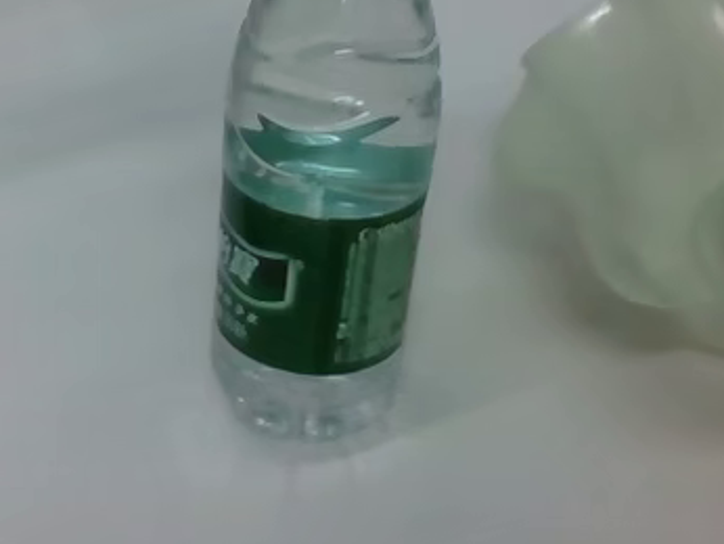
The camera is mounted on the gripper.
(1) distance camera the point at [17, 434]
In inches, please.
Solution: 16.2 in.
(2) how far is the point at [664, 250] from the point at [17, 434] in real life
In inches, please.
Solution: 8.9 in.
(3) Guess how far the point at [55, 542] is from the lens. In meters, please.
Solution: 0.374 m.
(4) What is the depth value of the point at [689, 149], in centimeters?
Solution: 47.7 cm.
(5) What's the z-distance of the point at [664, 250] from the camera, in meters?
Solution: 0.442 m.
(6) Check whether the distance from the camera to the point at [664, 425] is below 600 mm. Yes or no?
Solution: Yes.
